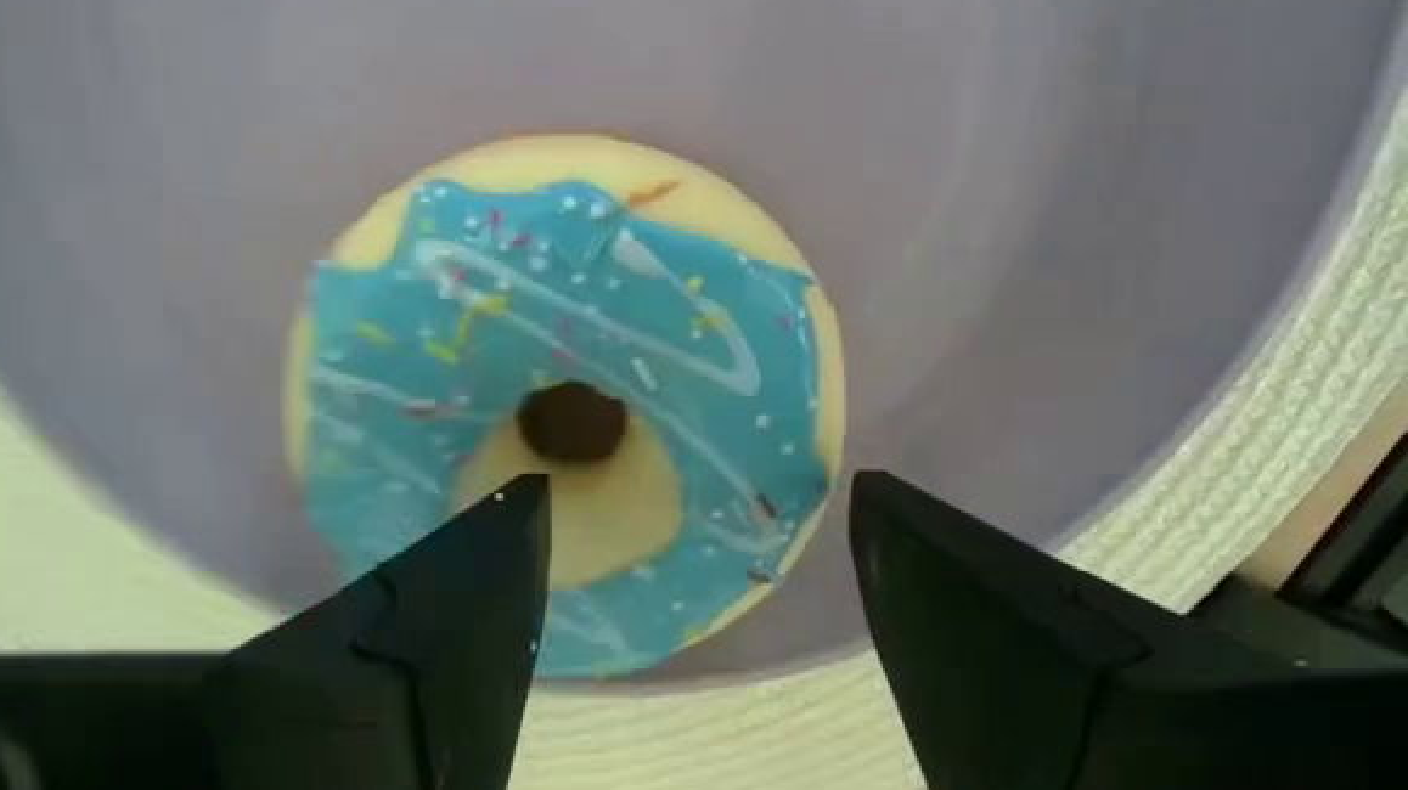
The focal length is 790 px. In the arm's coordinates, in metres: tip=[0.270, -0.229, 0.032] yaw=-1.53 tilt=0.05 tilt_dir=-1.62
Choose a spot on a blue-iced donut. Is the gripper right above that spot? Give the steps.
Blue-iced donut: pixel (570, 404)
Going straight down, the gripper lands at: (705, 501)
Offset right in the image ≈ -0.019 m
Offset up in the image ≈ 0.013 m
Image right, in the arm's axes = (cos(yaw), sin(yaw)) = (cos(-1.53), sin(-1.53)) = (0.041, -0.999)
Image up, in the arm's axes = (-sin(yaw), cos(yaw)) = (0.999, 0.041)
Move = offset right * image right + offset up * image up = -0.019 * (0.041, -0.999) + 0.013 * (0.999, 0.041) = (0.012, 0.020) m
New position = tip + move = (0.270, -0.229) + (0.012, 0.020) = (0.282, -0.209) m
Distance to move = sqrt(0.012^2 + 0.020^2) = 0.023 m
Lined up (within 0.02 m)? 0.023 >= 0.02, so no
